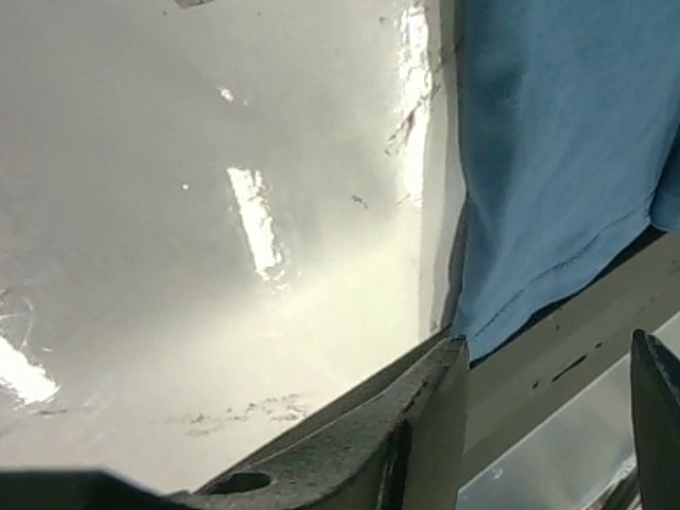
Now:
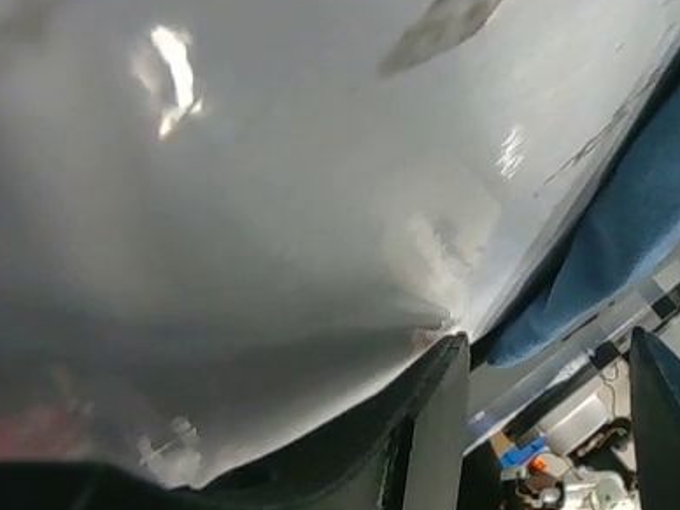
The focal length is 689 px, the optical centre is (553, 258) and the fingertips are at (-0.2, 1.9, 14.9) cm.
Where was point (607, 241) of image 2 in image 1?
[479, 207]
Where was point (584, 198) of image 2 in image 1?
[454, 169]
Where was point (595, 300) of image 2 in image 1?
[499, 268]
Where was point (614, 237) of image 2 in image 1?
[481, 202]
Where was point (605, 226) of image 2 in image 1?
[478, 193]
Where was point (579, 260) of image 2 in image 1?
[475, 232]
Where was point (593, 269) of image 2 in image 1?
[485, 235]
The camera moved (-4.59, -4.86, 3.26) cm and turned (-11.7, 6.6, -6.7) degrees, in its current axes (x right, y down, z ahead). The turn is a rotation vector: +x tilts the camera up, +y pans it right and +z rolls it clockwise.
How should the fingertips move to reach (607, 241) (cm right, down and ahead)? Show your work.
Match in image 1: (479, 207)
Lens distortion: small
With the camera's turn undone = (479, 207) rotated by (11.7, -6.6, 6.7) degrees = (408, 45)
Disparity in x = 408 - 607 = -199 px
Pixels from centre = 408 - 553 = -145 px
Depth = (focal length * move right - pixels from centre * move ahead) / disparity = (689 * (-4.59) - (-145) * 3.26) / (-199) = (-3162.51 - (-472.7)) / (-199) = -2689.81 / (-199) = 13.5 cm
Right of the camera = (x - centre x) * depth / focal length = (607 - 553) * 13.5 / 689 = 1.1 cm
Down from the camera = (y - centre y) * depth / focal length = (241 - 258) * 13.5 / 689 = -0.3 cm
Offset = (right, down, depth) - fingertips = (1.1, -0.3, 13.5) - (-0.2, 1.9, 14.9) = (1.3, -2.2, -1.4) cm
Is that point where the fingertips would close? no
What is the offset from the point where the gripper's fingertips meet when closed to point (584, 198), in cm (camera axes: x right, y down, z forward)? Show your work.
Match in image 1: (454, 169)
Lens distortion: small
With the camera's turn undone = (454, 169) rotated by (11.7, -6.6, 6.7) degrees = (384, -1)
Disparity in x = 384 - 584 = -200 px
Pixels from centre = 384 - 553 = -169 px
Depth = (focal length * move right - pixels from centre * move ahead) / disparity = (689 * (-4.59) - (-169) * 3.26) / (-200) = (-3162.51 - (-550.94)) / (-200) = -2611.57 / (-200) = 13.1 cm
Right of the camera = (x - centre x) * depth / focal length = (584 - 553) * 13.1 / 689 = 0.6 cm
Down from the camera = (y - centre y) * depth / focal length = (198 - 258) * 13.1 / 689 = -1.1 cm
Offset = (right, down, depth) - fingertips = (0.6, -1.1, 13.1) - (-0.2, 1.9, 14.9) = (0.8, -3.0, -1.8) cm
Is that point where the fingertips would close? no
